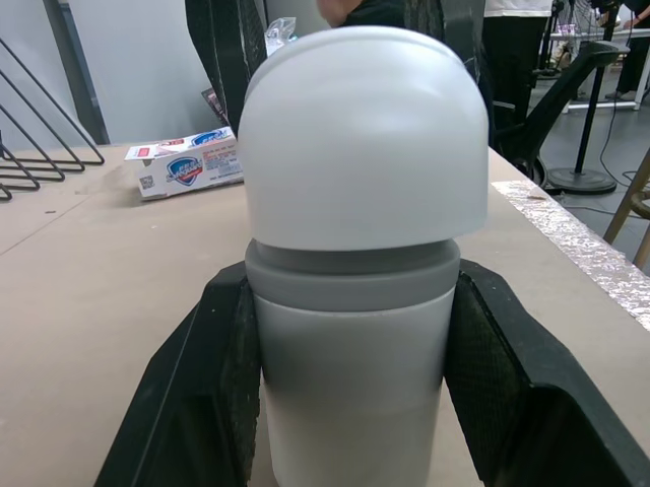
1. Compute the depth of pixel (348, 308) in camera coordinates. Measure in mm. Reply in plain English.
From the viewpoint of this photo, pixel (348, 308) is 66 millimeters away.
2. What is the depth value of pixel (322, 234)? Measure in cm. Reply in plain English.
The camera sees pixel (322, 234) at a depth of 6.2 centimeters.
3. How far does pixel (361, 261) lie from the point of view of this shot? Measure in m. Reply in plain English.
In this image, the depth of pixel (361, 261) is roughly 0.064 meters.
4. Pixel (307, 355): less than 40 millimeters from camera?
No.
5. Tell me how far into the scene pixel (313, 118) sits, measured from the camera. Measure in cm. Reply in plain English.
Pixel (313, 118) is at a depth of 6.0 centimeters.
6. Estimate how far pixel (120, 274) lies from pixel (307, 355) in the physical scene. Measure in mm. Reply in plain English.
The direct distance between pixel (307, 355) and pixel (120, 274) works out to 202 millimeters.
